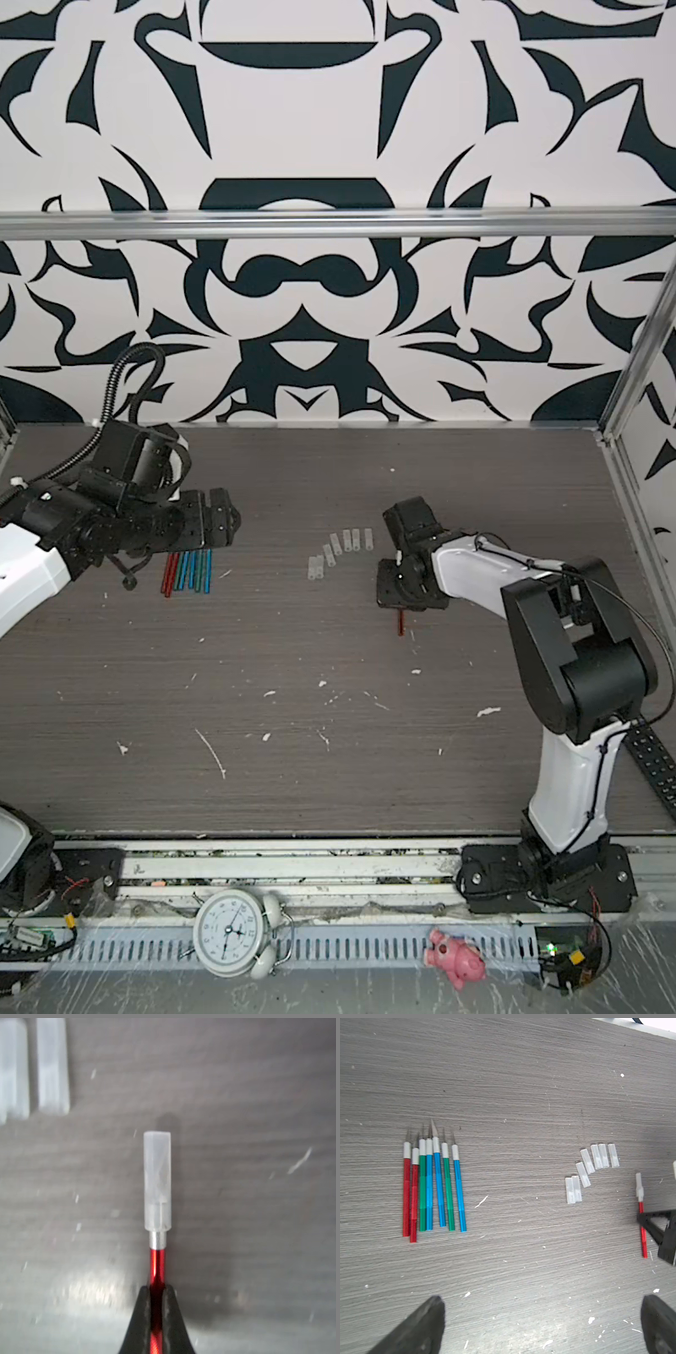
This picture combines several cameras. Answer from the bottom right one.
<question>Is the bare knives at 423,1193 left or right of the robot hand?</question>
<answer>Left.</answer>
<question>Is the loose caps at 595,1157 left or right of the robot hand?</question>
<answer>Right.</answer>
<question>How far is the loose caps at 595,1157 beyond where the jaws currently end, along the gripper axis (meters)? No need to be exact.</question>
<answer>0.29 m.</answer>
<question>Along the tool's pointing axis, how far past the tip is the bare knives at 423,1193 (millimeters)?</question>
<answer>186 mm.</answer>
